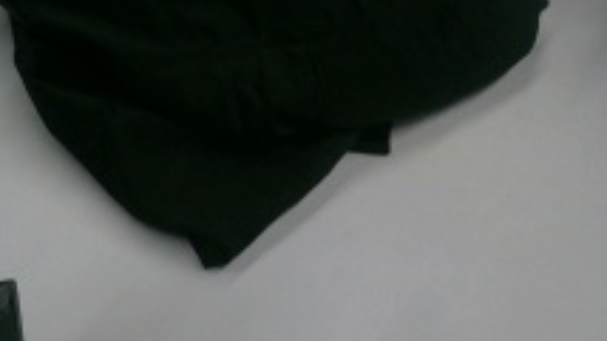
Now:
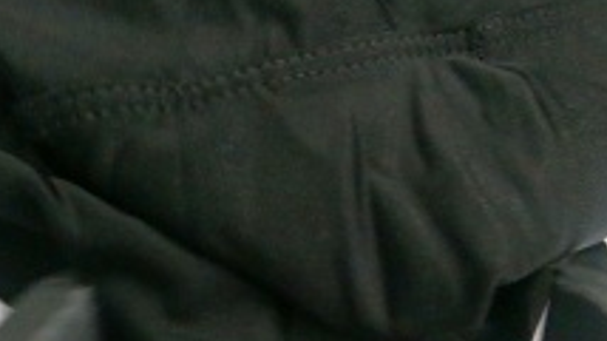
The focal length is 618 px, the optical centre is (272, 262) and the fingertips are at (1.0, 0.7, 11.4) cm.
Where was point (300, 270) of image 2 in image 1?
[209, 113]
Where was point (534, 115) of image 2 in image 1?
[307, 63]
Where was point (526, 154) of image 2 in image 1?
[302, 76]
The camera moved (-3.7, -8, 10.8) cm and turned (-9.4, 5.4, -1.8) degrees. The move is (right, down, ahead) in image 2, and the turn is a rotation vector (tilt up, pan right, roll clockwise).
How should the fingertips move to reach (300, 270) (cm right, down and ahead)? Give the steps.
Same point in image 1: (209, 113)
Lens distortion: small
Corrected for the turn = (209, 113) rotated by (9.4, -5.4, 1.8) degrees = (151, -6)
Disparity in y = -6 - 270 = -276 px
Pixels from centre = -6 - 262 = -268 px
Depth = (focal length · move down - pixels from centre · move ahead) / disparity = (618 · (-8) - (-268) · 10.8) / (-276) = (-4944 - (-2894.4)) / (-276) = -2049.6 / (-276) = 7.4 cm
Right of the camera = (x - centre x) · depth / focal length = (300 - 272) · 7.4 / 618 = 0.3 cm
Down from the camera = (y - centre y) · depth / focal length = (270 - 262) · 7.4 / 618 = 0.1 cm
Offset = (right, down, depth) - fingertips = (0.3, 0.1, 7.4) - (1.0, 0.7, 11.4) = (-0.7, -0.6, -4.0) cm
Between the fingers? maybe
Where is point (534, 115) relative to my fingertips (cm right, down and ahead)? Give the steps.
Same point in image 1: (307, 63)
Lens distortion: small
Corrected for the turn = (307, 63) rotated by (9.4, -5.4, 1.8) degrees = (257, -56)
Disparity in x = 257 - 534 = -277 px
Pixels from centre = 257 - 272 = -15 px
Depth = (focal length · move right - pixels from centre · move ahead) / disparity = (618 · (-3.7) - (-15) · 10.8) / (-277) = (-2286.6 - (-162)) / (-277) = -2124.6 / (-277) = 7.7 cm
Right of the camera = (x - centre x) · depth / focal length = (534 - 272) · 7.7 / 618 = 3.3 cm
Down from the camera = (y - centre y) · depth / focal length = (115 - 262) · 7.7 / 618 = -1.8 cm
Offset = (right, down, depth) - fingertips = (3.3, -1.8, 7.7) - (1.0, 0.7, 11.4) = (2.3, -2.5, -3.7) cm
Between the fingers? no
